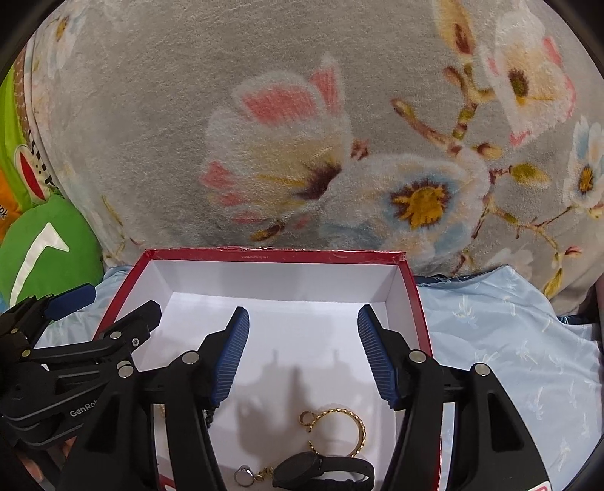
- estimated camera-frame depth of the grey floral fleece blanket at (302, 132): 8 in.
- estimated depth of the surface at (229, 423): 7 in.
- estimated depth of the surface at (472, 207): 9 in.
